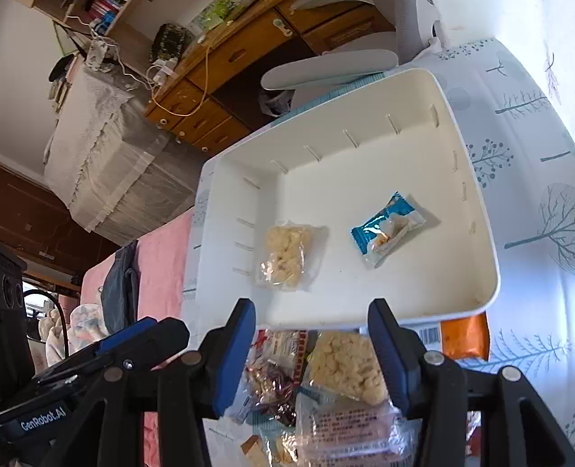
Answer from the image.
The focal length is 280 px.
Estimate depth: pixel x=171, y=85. ~102.1 cm
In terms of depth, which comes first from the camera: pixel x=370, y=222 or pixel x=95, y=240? pixel x=370, y=222
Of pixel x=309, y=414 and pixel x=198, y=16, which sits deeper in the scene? pixel x=198, y=16
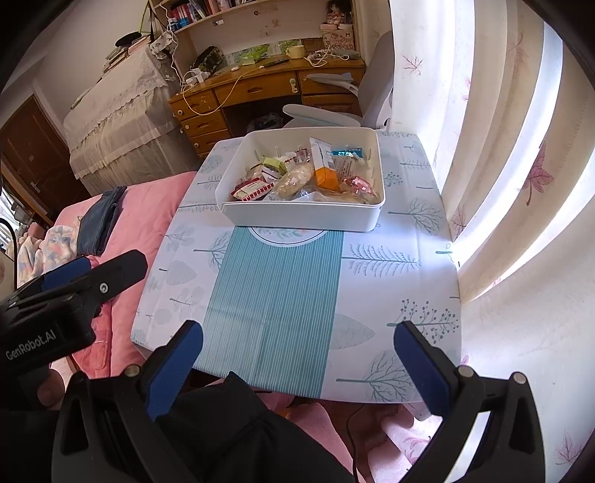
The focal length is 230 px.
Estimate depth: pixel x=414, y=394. ~27.6 cm
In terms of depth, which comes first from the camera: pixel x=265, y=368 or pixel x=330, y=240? pixel x=265, y=368
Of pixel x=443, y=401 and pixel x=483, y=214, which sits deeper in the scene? pixel x=483, y=214
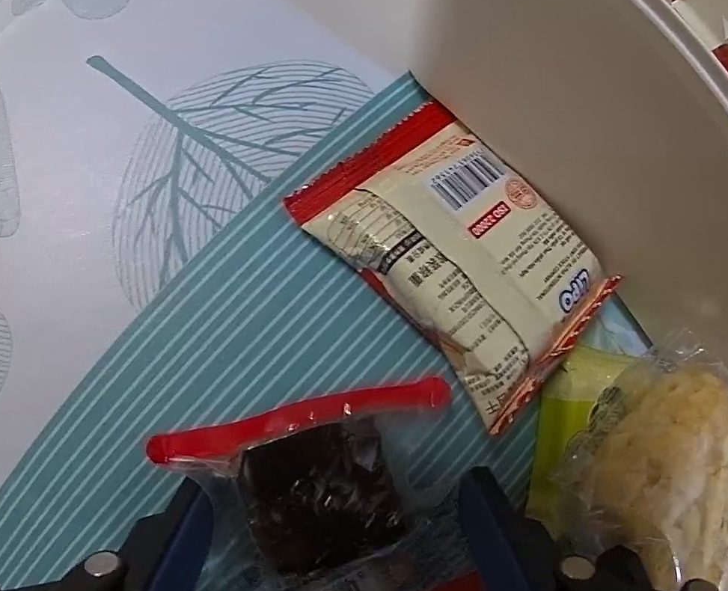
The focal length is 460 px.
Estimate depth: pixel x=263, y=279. ~12.7 cm
